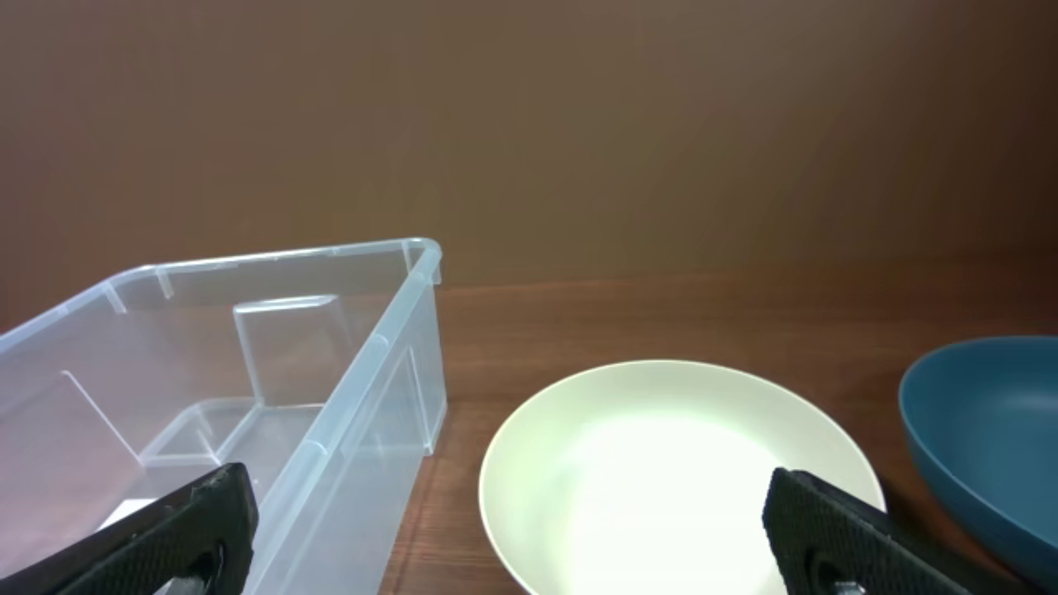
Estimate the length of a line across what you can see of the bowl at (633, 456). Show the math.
Physical size ~ 20.0 cm
Edge pixels: (480, 477), (875, 477)
Apparent size = 875 - 480 = 395 px
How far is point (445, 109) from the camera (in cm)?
55.9
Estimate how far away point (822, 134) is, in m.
0.527
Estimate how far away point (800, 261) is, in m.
0.589
